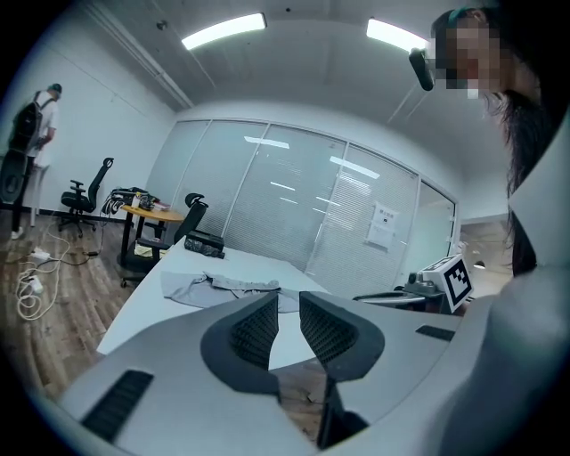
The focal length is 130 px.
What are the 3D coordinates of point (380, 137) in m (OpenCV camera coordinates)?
(1.289, -1.229, 1.411)

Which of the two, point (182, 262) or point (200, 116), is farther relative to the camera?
point (200, 116)

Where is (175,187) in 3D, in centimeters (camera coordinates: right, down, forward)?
(-174.5, -63.0, 171.9)

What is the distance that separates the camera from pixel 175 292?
33.3cm

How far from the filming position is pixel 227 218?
157.9 cm

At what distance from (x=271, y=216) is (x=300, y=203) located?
0.364 m

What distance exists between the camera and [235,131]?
164.9 centimetres

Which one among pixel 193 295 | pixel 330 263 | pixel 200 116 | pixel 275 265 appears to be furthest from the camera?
pixel 200 116

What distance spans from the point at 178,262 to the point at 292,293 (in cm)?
58.9

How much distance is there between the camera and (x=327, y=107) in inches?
59.64

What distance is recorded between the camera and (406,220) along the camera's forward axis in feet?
4.335

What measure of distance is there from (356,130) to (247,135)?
1.497 metres

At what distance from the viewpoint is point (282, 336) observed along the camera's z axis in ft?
1.158

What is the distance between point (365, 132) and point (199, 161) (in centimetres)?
240.4

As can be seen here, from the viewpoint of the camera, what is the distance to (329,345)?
61 millimetres

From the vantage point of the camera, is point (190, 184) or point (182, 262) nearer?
point (182, 262)

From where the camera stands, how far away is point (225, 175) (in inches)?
63.85
